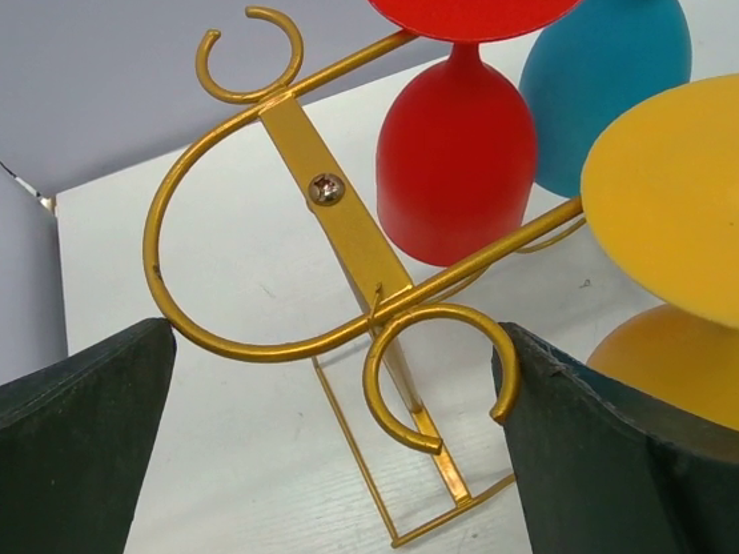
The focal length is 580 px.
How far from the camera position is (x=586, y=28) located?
9.78 inches

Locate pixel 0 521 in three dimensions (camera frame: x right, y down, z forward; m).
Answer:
(-0.050, 0.033, 0.076)

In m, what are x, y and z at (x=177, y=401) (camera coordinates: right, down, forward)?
(-0.163, 0.106, 0.486)

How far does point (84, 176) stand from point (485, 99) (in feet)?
1.630

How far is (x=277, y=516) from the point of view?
17.27 inches

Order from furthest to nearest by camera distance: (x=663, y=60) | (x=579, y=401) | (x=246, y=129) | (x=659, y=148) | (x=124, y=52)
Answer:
(x=246, y=129) > (x=124, y=52) > (x=663, y=60) > (x=659, y=148) > (x=579, y=401)

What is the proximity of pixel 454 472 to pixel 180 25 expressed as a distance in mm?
423

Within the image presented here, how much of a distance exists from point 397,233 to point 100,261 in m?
0.378

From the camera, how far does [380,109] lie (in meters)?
0.578

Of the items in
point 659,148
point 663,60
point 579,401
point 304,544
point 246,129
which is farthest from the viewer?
point 246,129

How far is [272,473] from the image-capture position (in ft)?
1.483

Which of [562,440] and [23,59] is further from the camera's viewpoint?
[23,59]

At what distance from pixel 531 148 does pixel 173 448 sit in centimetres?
37.2

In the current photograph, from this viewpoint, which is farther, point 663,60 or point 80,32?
point 80,32

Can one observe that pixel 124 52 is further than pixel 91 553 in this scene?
Yes

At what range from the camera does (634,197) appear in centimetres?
12.7

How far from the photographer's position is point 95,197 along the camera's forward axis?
58.7 centimetres

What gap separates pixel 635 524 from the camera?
0.075 m

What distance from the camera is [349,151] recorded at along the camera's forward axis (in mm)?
563

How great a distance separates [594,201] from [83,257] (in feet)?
1.792

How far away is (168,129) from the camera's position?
0.573 meters

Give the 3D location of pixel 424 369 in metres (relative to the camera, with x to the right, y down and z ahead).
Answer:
(0.044, 0.074, 0.468)

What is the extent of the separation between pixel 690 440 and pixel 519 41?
58.8 centimetres
